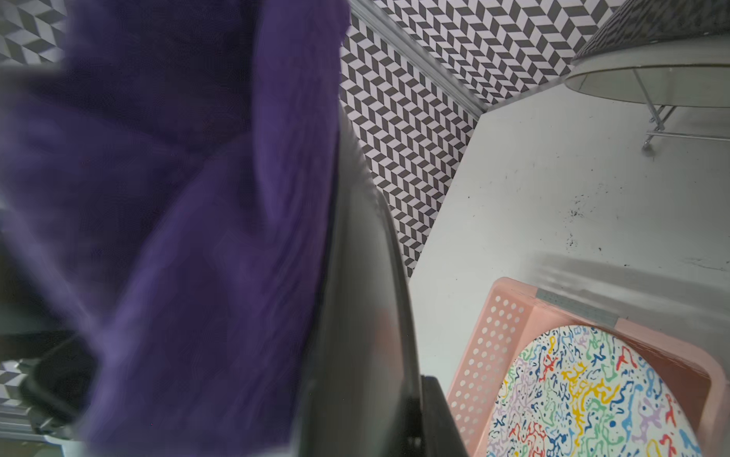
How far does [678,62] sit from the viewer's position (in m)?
0.167

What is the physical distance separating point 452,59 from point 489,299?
0.519m

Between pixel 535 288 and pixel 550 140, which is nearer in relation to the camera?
pixel 535 288

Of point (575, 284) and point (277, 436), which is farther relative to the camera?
point (575, 284)

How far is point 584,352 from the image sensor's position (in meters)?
0.249

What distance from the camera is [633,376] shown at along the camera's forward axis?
19.7 cm

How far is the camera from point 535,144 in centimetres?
46.7

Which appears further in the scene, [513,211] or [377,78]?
[377,78]

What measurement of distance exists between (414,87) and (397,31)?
4.46 inches

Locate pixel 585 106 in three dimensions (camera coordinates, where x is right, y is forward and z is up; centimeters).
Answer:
(35.2, 40.6, 18.2)

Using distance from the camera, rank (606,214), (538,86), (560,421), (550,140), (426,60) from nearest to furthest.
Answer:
1. (560,421)
2. (606,214)
3. (550,140)
4. (538,86)
5. (426,60)

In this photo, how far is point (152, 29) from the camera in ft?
0.196

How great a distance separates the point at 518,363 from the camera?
32.8 cm

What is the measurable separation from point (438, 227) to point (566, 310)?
394mm

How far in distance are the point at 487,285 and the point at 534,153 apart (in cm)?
23.8

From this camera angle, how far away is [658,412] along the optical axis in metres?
0.172

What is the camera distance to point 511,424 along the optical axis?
0.306 meters

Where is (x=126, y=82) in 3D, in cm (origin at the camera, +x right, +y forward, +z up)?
(-5.1, 5.9, 2.9)

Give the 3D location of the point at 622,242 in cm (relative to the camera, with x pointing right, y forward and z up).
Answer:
(30.3, 29.3, -1.6)

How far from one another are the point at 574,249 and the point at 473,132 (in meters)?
0.434

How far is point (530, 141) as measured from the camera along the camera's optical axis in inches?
18.82

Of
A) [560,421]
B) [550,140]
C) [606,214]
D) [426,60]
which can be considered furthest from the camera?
[426,60]

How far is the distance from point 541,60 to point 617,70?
1.199 ft
